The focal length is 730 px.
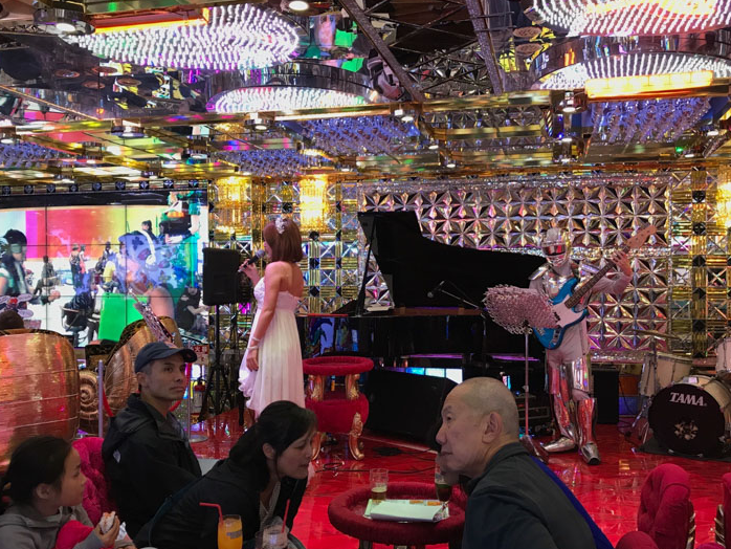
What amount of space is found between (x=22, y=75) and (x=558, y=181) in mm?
7308

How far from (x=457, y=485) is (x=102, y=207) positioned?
35.6 feet

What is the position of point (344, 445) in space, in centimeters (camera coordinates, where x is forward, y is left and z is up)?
(796, 23, -187)

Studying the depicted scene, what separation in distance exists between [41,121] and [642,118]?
6648mm

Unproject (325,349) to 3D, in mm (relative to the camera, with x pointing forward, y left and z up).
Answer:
(7851, 431, -804)

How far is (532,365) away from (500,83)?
3.30 meters

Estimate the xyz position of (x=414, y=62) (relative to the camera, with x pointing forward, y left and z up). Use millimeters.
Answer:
(6357, -423, 1834)

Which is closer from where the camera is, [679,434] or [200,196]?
[679,434]

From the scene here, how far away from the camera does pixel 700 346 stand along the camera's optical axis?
34.2 feet

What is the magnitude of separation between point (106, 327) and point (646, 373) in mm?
8921

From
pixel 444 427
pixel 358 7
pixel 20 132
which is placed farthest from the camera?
pixel 20 132

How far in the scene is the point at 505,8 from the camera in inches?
197

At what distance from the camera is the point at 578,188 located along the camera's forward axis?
10.8m

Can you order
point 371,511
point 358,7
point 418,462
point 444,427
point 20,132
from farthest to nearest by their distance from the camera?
point 20,132
point 418,462
point 358,7
point 371,511
point 444,427

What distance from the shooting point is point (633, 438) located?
329 inches

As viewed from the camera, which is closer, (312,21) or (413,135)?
(312,21)

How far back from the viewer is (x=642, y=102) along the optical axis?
295 inches

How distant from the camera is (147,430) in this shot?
129 inches

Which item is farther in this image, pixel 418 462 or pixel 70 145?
pixel 70 145

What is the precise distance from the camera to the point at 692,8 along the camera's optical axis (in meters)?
4.73

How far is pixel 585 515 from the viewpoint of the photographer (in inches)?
79.5

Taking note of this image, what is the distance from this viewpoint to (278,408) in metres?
2.93

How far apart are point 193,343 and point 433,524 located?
9.77 metres
